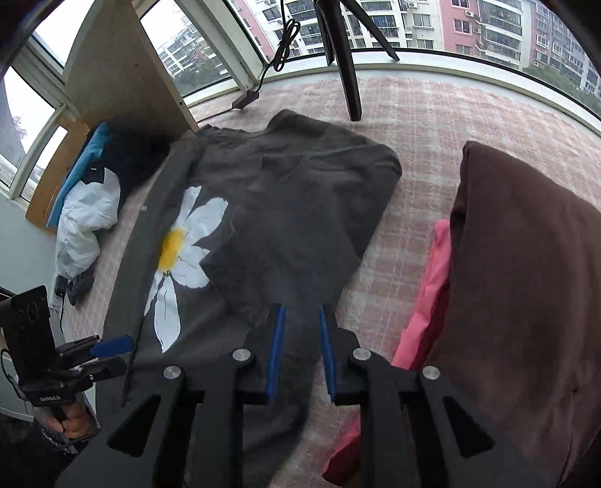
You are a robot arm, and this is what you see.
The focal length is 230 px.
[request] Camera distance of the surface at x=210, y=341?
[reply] 20.0 centimeters.
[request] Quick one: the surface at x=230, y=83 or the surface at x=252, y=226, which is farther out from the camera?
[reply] The surface at x=230, y=83.
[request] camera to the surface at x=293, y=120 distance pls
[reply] 25.6 centimeters.
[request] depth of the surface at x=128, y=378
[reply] 21.5 centimeters.
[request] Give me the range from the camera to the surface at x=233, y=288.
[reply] 20.4 centimeters.
